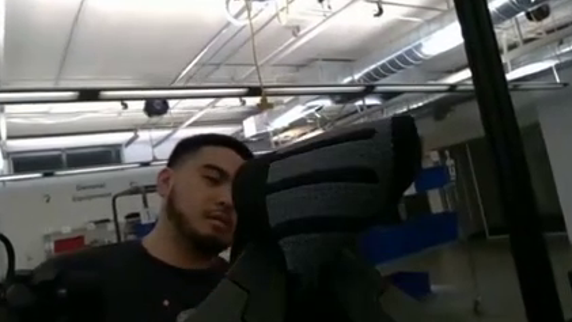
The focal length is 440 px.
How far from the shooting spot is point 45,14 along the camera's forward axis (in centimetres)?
316.0

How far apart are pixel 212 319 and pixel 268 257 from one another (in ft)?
0.08

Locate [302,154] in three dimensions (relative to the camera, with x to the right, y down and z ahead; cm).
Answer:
(0.3, -0.1, 9.3)

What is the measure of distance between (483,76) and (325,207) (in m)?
0.66

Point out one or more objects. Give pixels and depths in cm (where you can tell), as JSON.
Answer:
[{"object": "person", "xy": [182, 247]}, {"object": "dark ribbed cloth", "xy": [338, 193], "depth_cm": 8.8}]

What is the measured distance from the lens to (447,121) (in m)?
5.29

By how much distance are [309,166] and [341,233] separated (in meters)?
0.01

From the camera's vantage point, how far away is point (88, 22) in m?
3.37

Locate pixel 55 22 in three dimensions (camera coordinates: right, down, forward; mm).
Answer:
(-1794, -1076, 3268)

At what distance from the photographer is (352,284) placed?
0.242 ft

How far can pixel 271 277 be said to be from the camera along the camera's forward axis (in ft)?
0.24

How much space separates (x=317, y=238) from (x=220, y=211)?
0.68m

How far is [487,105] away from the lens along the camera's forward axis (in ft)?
2.20

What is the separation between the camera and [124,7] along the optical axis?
3.33m

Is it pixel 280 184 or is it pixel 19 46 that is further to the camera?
pixel 19 46

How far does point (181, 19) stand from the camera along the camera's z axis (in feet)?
11.95

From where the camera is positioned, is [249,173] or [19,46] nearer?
[249,173]
